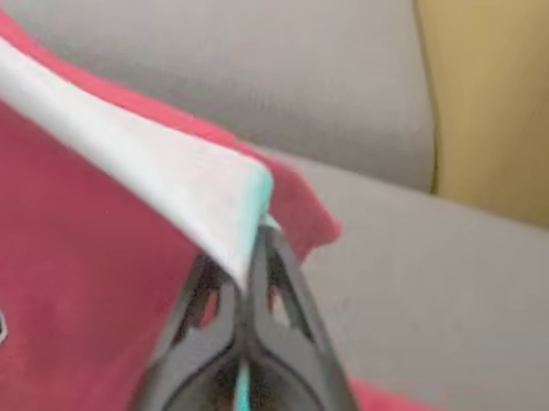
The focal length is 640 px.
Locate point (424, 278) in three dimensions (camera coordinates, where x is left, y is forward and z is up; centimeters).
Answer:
(-8.3, 37.1, -4.0)

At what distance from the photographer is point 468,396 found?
30.9 cm

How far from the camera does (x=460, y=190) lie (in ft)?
2.00

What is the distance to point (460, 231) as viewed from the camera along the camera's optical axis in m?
0.42

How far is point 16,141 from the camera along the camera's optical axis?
0.406 ft

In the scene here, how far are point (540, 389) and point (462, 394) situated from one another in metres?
0.04

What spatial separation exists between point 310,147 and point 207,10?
7.68 inches

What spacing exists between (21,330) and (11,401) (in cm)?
1.6

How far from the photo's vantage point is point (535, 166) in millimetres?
552

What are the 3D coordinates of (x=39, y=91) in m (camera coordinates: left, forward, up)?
(0.041, 0.108, 0.020)

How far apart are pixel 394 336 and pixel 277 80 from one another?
1.115ft

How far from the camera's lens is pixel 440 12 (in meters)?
0.85

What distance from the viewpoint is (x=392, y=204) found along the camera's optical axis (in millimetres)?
425

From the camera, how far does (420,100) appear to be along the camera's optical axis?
674mm

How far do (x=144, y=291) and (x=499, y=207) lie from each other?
20.04 inches

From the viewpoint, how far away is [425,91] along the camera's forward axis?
27.74 inches

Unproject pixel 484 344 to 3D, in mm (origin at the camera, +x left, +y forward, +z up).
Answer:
(-106, 340, -70)
